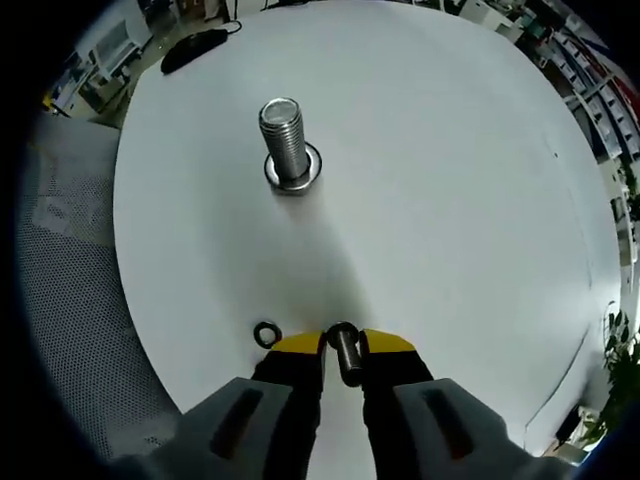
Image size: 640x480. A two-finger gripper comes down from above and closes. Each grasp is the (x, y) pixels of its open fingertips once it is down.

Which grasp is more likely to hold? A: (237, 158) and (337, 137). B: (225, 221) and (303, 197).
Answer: A

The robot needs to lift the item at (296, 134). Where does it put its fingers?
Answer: [[249, 156], [323, 137]]

